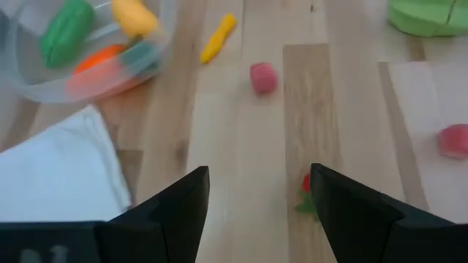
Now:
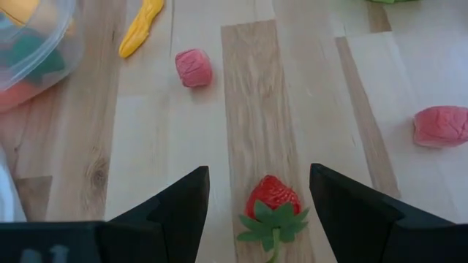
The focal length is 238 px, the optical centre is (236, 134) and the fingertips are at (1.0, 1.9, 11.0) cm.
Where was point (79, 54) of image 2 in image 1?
[169, 57]
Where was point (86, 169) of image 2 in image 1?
[170, 148]
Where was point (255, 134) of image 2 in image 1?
[308, 134]
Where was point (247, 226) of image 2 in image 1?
[303, 199]
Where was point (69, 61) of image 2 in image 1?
[162, 62]
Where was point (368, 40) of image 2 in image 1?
[407, 67]
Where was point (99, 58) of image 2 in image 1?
[182, 61]
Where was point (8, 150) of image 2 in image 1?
[110, 126]
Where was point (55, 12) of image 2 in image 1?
[163, 26]
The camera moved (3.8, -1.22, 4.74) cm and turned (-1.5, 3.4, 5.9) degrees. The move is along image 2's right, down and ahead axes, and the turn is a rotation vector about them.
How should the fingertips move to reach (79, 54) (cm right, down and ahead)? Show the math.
Match in image 1: (169, 57)
Lens distortion: small
With the camera's turn undone = (169, 57) rotated by (1.5, -3.4, -5.9) degrees = (145, 57)
Parallax in x = 145 - 79 = 66 px
Pixels from centre = 145 - 236 = -91 px
Depth = (focal length × move right - pixels from centre × move ahead) / parallax = (238 × 3.8 - (-91) × 4.74) / 66 = (904.4 - (-431.34)) / 66 = 1335.74 / 66 = 20.2 cm
Right of the camera ≈ -13.5 cm
Down from the camera ≈ -6.9 cm
Offset = (right, down, depth) - fingertips = (-13.5, -6.9, 20.2) - (1.0, 1.9, 11.0) = (-14.5, -8.8, 9.2) cm
Is that point where the fingertips would close? no
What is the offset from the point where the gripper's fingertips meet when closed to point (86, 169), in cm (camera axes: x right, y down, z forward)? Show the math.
Match in image 1: (170, 148)
Lens distortion: small
With the camera's turn undone = (170, 148) rotated by (1.5, -3.4, -5.9) degrees = (156, 150)
Parallax in x = 156 - 86 = 70 px
Pixels from centre = 156 - 236 = -80 px
Depth = (focal length × move right - pixels from centre × move ahead) / parallax = (238 × 3.8 - (-80) × 4.74) / 70 = (904.4 - (-379.2)) / 70 = 1283.6 / 70 = 18.3 cm
Right of the camera ≈ -11.7 cm
Down from the camera ≈ 2.8 cm
Offset = (right, down, depth) - fingertips = (-11.7, 2.8, 18.3) - (1.0, 1.9, 11.0) = (-12.7, 0.9, 7.3) cm
Is that point where the fingertips would close? no
